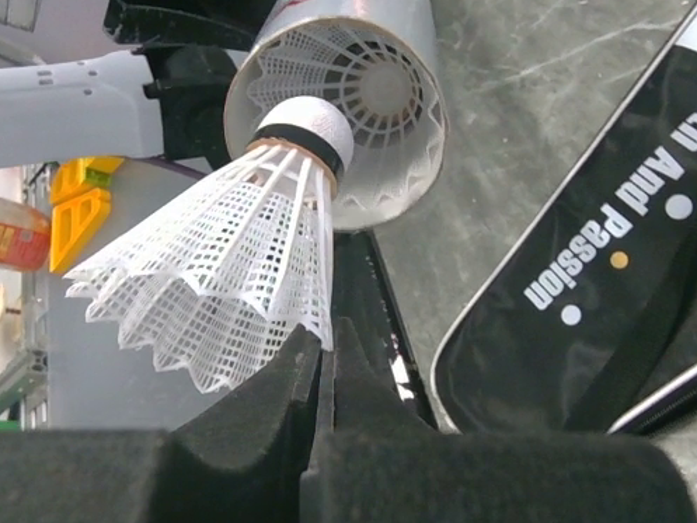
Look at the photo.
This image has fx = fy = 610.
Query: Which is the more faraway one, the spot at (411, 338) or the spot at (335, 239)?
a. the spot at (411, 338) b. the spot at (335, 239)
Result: b
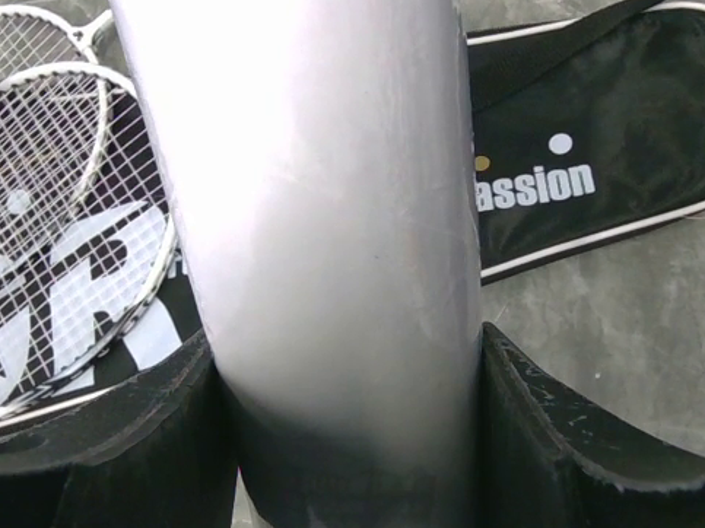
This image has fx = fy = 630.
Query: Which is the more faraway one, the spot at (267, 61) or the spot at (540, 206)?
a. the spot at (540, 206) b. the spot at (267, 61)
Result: a
